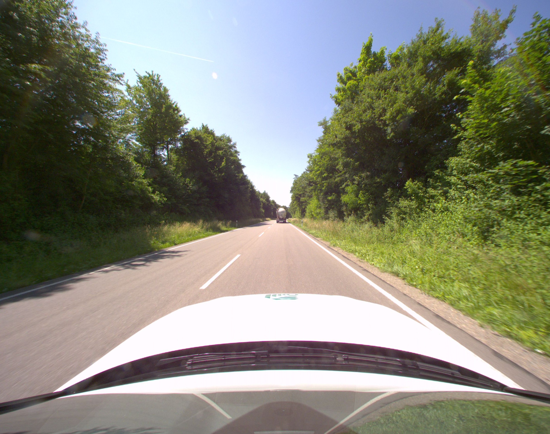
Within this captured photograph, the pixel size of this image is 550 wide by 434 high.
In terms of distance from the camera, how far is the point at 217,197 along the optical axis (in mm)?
37117

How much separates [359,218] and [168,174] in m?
21.1

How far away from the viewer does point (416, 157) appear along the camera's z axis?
1220 cm

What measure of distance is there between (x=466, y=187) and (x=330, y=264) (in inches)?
313

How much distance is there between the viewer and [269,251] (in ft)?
29.6

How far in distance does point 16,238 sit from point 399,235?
16.8 meters

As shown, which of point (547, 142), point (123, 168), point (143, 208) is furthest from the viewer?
point (143, 208)

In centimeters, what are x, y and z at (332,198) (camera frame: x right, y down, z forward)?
(682, -214, 2624)

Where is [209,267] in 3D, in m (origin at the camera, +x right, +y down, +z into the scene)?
(-2.12, 1.57, 6.27)

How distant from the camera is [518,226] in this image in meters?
5.67

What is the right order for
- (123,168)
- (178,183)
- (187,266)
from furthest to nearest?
1. (178,183)
2. (123,168)
3. (187,266)

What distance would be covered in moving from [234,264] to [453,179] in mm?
10081

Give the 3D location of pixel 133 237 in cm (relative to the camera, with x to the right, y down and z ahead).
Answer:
(-784, 116, 1107)

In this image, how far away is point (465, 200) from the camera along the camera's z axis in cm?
859

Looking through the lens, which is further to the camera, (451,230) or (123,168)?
(123,168)

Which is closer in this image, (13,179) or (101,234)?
(13,179)

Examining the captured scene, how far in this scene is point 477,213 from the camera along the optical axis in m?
7.62

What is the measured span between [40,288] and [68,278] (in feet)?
2.53

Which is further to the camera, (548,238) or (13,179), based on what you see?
(13,179)

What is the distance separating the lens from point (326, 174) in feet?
86.5

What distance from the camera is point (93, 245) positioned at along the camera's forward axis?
10.6m

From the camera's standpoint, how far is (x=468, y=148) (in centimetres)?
862

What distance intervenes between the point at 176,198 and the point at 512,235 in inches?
1051
